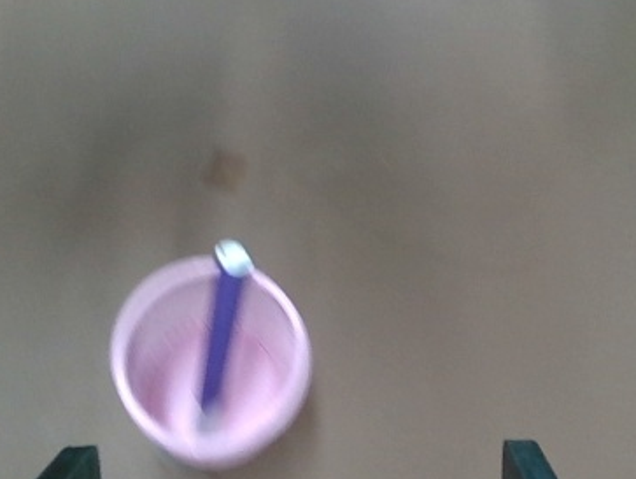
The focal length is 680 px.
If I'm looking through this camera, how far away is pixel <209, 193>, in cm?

Roughly 46.7 cm.

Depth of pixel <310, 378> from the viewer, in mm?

430 mm from the camera.

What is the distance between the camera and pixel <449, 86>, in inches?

It's about 21.1 in away.

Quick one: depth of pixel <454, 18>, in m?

It's roughly 0.567 m from the lens.

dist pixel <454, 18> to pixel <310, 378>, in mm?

Approximately 330 mm.

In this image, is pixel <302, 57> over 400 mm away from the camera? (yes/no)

yes

